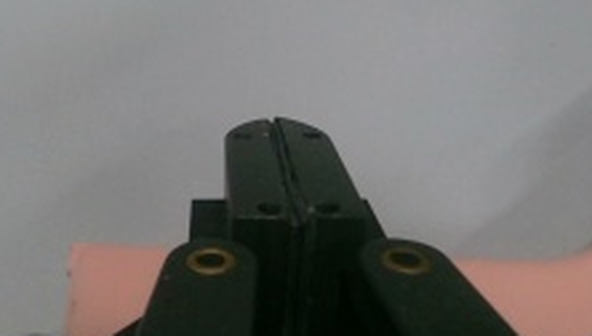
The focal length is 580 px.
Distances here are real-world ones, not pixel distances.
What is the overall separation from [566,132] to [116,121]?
0.376ft

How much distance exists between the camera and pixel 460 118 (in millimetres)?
155

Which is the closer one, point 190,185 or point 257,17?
point 190,185

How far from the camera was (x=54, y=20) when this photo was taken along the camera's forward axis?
0.164 metres

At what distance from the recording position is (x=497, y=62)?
6.44 inches

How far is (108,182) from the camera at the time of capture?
0.141 m

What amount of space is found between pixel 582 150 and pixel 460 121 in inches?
1.15

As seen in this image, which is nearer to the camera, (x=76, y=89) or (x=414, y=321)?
(x=414, y=321)

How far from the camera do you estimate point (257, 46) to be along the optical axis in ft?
0.533

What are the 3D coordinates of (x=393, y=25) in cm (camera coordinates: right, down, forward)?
(2.7, -4.1, 16.8)

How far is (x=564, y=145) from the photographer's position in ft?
0.502

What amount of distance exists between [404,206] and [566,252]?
0.118 feet

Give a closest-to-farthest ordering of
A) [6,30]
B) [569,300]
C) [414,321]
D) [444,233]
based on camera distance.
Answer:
1. [414,321]
2. [569,300]
3. [444,233]
4. [6,30]

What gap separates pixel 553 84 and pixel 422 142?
0.040 metres

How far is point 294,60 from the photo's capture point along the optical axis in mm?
161

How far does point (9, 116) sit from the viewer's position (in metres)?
0.148

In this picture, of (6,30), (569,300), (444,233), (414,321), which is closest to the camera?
(414,321)

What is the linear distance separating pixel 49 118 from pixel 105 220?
0.035m

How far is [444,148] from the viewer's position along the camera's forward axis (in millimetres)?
151

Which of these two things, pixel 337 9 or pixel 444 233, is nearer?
pixel 444 233

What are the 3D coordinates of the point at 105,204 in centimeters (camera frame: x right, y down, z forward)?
(-4.7, 0.9, 13.9)

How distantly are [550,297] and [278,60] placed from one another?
0.094 m

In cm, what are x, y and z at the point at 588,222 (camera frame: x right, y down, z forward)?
(6.6, 1.2, 14.4)
